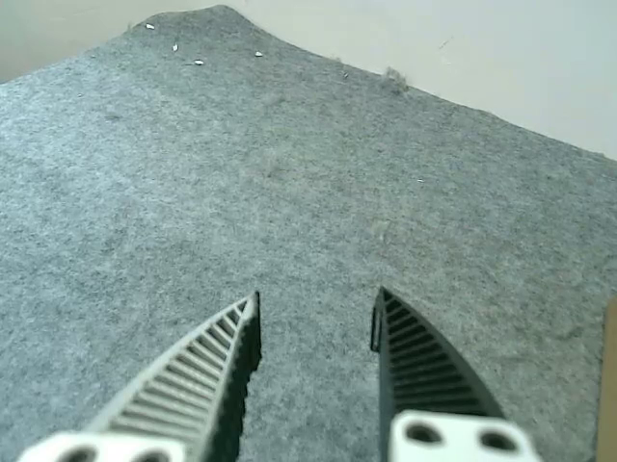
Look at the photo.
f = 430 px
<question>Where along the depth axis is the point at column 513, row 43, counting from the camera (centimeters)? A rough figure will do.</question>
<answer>Roughly 41 cm from the viewpoint.</answer>
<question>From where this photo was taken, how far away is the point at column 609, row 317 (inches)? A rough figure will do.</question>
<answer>The camera is 11 in from the point at column 609, row 317.</answer>
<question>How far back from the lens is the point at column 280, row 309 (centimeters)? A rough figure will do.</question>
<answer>About 27 cm from the camera.</answer>
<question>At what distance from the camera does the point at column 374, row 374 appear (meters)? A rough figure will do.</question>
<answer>Roughly 0.25 m from the viewpoint.</answer>
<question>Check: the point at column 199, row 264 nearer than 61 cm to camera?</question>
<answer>Yes</answer>
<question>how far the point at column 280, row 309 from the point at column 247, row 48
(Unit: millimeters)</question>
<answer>Just about 378 mm.</answer>
